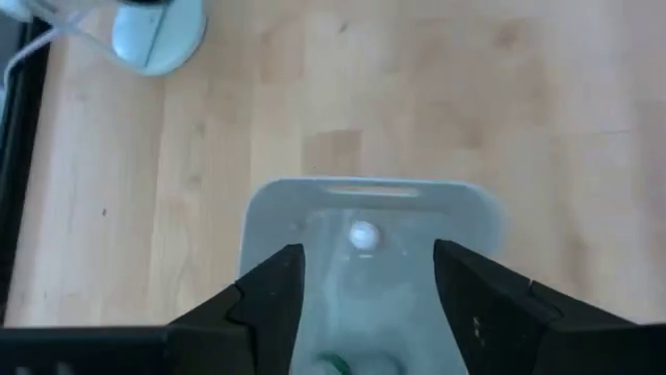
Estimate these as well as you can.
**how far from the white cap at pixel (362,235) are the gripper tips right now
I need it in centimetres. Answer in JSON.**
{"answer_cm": 12.9}

